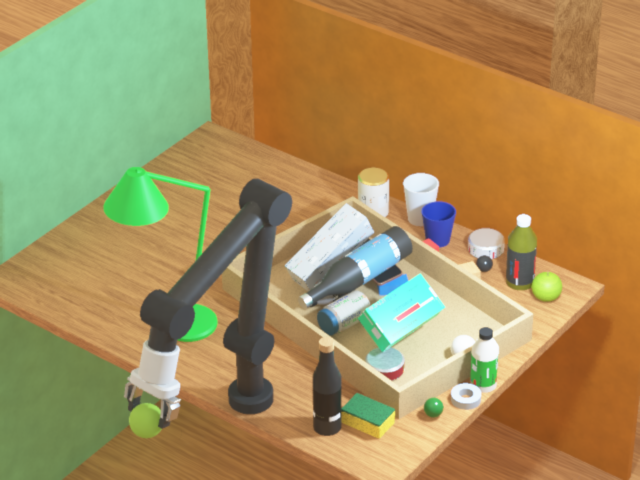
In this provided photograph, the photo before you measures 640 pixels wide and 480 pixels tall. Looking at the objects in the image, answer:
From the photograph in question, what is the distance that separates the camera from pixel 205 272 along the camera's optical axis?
12.976ft

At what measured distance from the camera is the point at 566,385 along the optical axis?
16.963 feet

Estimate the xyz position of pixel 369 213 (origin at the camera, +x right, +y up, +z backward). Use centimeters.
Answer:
(11.7, 6.3, -473.7)

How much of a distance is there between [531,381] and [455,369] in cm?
97.3

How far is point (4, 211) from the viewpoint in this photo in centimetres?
464.6

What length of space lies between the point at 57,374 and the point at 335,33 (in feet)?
3.632

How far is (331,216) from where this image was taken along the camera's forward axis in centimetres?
474.6

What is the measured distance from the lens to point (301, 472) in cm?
524.9

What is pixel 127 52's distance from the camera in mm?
4812

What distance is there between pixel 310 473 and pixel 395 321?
1017 mm

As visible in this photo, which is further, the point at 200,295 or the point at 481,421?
the point at 481,421

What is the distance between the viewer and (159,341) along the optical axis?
12.906 ft

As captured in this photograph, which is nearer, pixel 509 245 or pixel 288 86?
pixel 509 245

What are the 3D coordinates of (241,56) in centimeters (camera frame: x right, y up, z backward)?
(-24.0, 56.2, -615.2)

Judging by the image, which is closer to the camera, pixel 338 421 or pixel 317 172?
pixel 338 421

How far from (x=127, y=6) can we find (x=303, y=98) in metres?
0.673

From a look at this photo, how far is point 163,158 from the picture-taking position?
16.591 ft
